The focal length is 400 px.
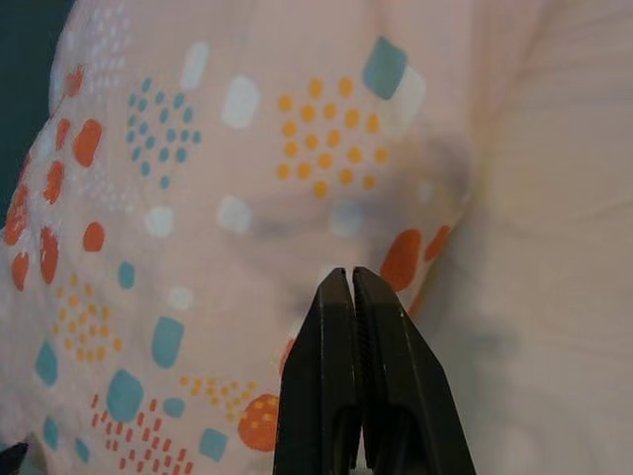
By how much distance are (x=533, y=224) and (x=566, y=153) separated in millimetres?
42

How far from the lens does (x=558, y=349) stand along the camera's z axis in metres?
0.214

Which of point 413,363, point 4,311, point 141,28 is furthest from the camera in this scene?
point 4,311

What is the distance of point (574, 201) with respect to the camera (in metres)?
0.217

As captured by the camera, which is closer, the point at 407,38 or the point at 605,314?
the point at 407,38

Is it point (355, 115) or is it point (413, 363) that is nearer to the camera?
point (413, 363)

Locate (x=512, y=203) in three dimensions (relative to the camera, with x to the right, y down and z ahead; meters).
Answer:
(0.113, -0.019, 0.231)

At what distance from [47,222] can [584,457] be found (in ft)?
1.108

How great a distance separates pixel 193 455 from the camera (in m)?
0.224

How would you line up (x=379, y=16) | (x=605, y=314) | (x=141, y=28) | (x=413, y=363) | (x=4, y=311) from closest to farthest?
(x=413, y=363) → (x=379, y=16) → (x=605, y=314) → (x=141, y=28) → (x=4, y=311)

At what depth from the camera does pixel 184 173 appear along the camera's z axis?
0.675ft

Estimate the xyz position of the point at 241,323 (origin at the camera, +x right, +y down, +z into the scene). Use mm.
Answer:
(-39, 45, 209)

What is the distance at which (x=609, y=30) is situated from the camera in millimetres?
215

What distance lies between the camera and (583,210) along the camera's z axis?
21.4 cm

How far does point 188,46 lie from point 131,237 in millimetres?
106

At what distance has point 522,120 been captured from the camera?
23.1 cm

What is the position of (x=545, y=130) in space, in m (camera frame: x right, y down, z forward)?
(0.129, -0.060, 0.226)

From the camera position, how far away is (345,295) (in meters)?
0.088

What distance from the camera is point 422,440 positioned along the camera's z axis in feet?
0.207

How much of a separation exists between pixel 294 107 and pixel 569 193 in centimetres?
15.6

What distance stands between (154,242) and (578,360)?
0.231 meters

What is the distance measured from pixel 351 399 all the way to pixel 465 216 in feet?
0.649
